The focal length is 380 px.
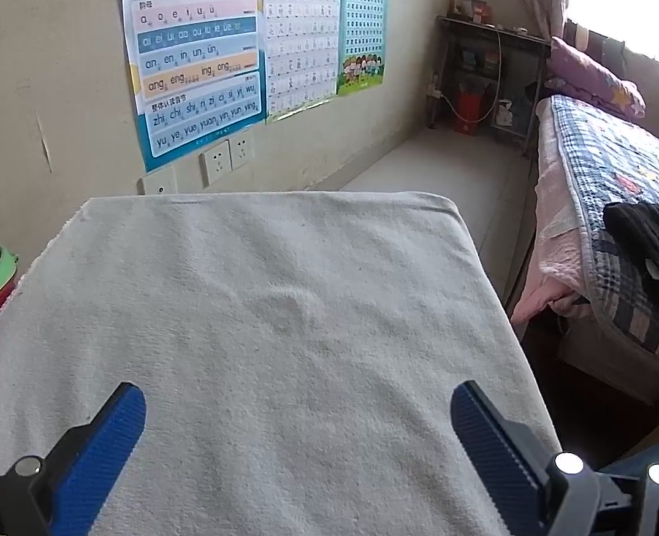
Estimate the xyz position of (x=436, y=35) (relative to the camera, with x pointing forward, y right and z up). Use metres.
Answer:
(1.884, 0.662, 1.381)

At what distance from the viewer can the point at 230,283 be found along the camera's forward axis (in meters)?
0.367

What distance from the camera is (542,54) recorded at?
5.705ft

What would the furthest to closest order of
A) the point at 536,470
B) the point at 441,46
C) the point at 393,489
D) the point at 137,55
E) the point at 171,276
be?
the point at 441,46 → the point at 137,55 → the point at 171,276 → the point at 393,489 → the point at 536,470

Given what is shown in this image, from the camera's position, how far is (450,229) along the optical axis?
1.522ft

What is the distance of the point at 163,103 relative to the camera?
65.5 cm

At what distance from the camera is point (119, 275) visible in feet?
1.195

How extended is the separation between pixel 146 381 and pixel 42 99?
50.5cm

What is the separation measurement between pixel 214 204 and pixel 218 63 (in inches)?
18.10

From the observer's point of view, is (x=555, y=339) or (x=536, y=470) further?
(x=555, y=339)

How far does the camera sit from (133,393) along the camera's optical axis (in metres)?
0.100

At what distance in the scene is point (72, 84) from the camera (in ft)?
1.525

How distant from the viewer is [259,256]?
40.2 cm

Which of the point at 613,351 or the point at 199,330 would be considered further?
the point at 613,351

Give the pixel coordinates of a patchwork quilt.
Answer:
(628,162)

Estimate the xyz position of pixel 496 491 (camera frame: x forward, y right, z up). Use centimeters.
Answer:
(7.6, 4.3, -5.5)

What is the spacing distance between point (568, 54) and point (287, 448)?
218.0 centimetres

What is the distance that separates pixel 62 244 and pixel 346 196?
0.386 meters
